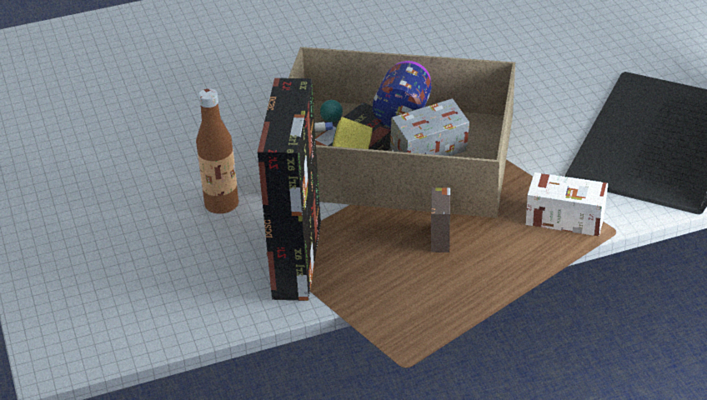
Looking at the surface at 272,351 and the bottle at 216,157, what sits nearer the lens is the bottle at 216,157.
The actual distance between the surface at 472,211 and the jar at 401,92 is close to 0.24 metres.
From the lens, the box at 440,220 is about 2.18 metres away.
